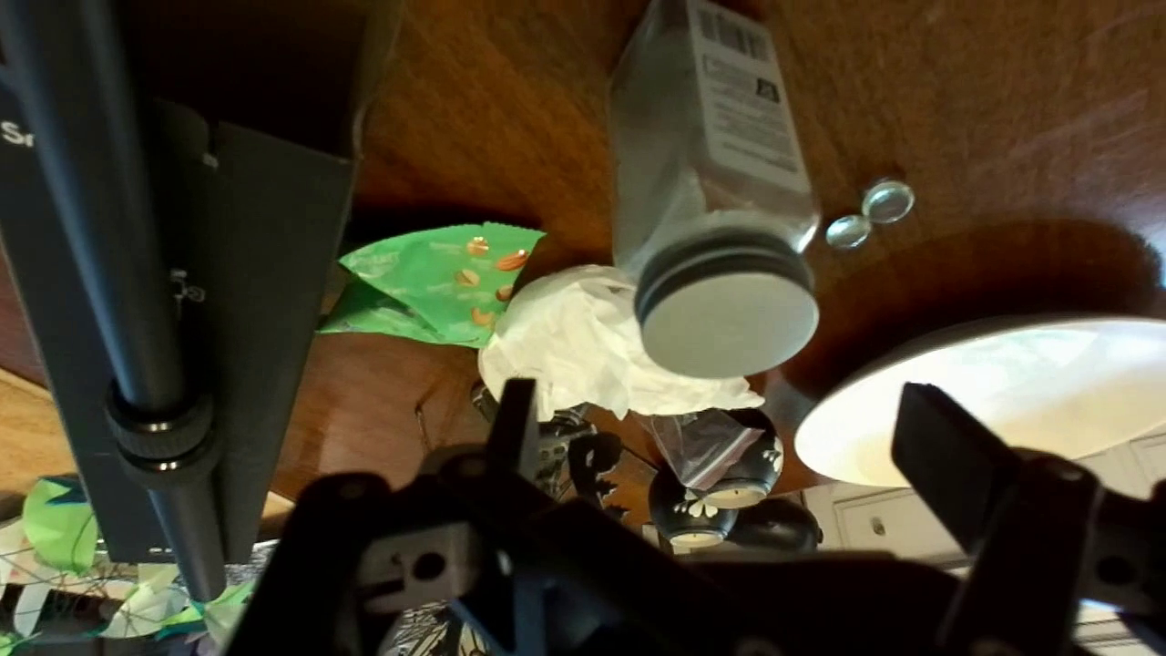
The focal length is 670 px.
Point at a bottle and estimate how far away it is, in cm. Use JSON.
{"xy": [665, 183], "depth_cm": 16.4}
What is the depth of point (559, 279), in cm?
29.9
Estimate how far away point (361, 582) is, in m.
0.09
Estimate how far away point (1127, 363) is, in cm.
36.4
